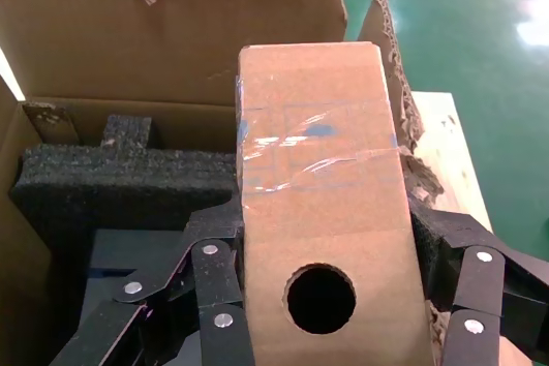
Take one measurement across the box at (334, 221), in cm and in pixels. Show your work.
Actual size ≈ 4.8 cm
Edges: (245, 231), (409, 214)
Size in the image = √((409 − 245)² + (231 − 214)²) = 165 px
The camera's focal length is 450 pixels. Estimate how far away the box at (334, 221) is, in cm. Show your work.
Depth = focal length × actual size ÷ size in the image = 450 × 4.8 ÷ 165 = 13.1 cm
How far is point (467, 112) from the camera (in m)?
1.543
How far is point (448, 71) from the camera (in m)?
1.605
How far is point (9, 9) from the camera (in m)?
0.330
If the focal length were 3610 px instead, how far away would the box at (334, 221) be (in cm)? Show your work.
Depth = focal length × actual size ÷ size in the image = 3610 × 4.8 ÷ 165 = 105.0 cm
